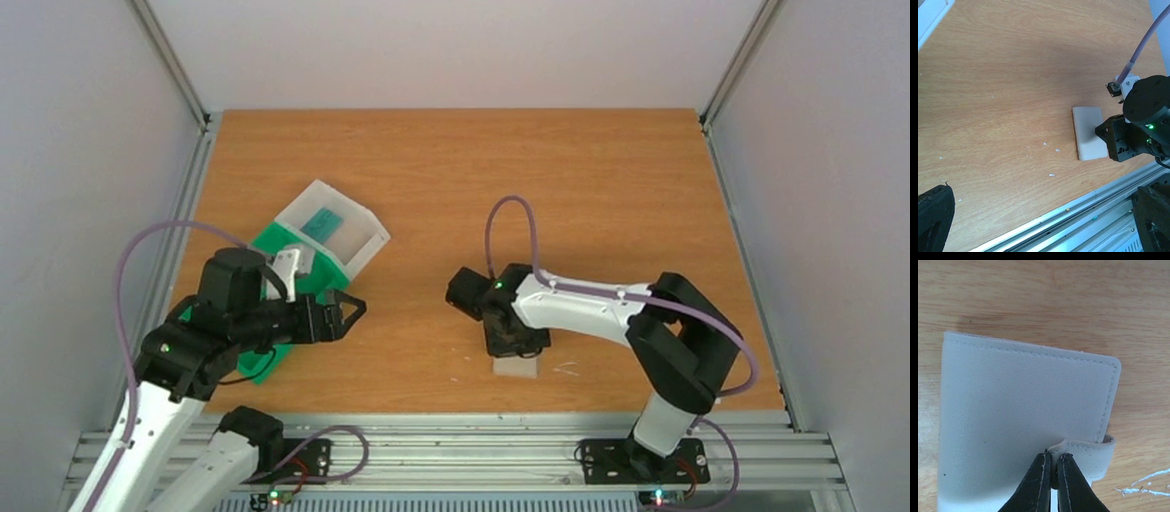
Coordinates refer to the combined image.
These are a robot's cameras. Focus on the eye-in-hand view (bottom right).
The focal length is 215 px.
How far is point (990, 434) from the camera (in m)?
0.09
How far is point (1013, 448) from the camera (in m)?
0.09
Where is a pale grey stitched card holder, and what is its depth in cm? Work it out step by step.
Location: (1021, 417)
Edges: (939, 426), (1105, 432)
Apparent span = √((1105 − 939)² + (432 − 426)²) = 166 px
True span ≈ 7.1 cm
Depth = focal length × true span / apparent span = 215 × 7.1 / 166 = 9.2 cm
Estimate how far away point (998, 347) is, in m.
0.08
